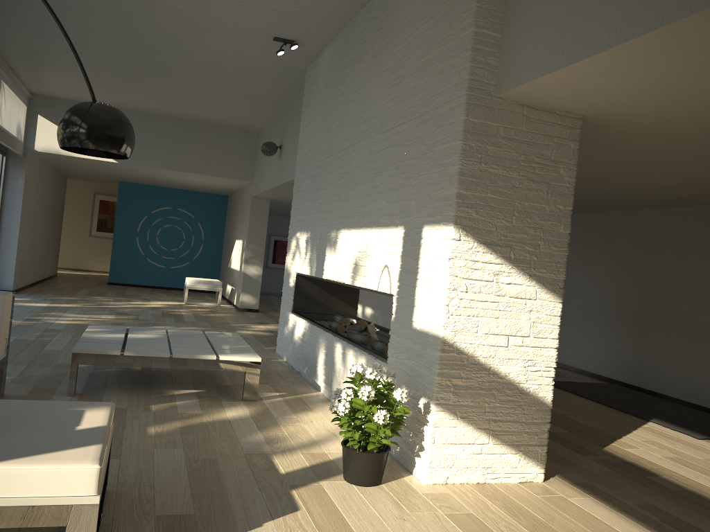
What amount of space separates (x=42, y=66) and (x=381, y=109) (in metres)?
5.51

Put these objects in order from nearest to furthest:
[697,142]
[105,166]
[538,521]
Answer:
[538,521] < [697,142] < [105,166]

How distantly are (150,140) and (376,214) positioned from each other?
22.7ft

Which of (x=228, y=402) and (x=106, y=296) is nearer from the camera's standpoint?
(x=228, y=402)

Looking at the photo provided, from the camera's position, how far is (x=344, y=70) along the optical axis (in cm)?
515

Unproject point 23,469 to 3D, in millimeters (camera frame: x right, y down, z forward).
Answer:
(-953, 609, 1770)

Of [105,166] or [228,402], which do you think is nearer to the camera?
[228,402]

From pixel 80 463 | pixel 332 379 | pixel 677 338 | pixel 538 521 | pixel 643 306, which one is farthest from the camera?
pixel 643 306

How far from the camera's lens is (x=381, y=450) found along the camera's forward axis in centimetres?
294

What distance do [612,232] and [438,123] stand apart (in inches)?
180

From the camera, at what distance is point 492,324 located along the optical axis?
3112mm

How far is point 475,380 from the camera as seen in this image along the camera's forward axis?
122 inches

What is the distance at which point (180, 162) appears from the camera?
10012 millimetres

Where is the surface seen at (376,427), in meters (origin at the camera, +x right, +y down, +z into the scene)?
(0.10, 0.79, 2.87)

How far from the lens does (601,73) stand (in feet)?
8.50

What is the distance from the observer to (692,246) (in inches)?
237

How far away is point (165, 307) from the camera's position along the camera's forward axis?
32.1ft

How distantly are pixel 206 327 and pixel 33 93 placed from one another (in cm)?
472

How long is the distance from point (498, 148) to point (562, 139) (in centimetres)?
39

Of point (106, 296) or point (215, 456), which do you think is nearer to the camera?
point (215, 456)

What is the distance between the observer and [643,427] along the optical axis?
4.80 meters

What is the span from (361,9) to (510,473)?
3.59m

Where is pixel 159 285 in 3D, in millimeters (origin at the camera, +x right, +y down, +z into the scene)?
(-4220, 596, 13245)
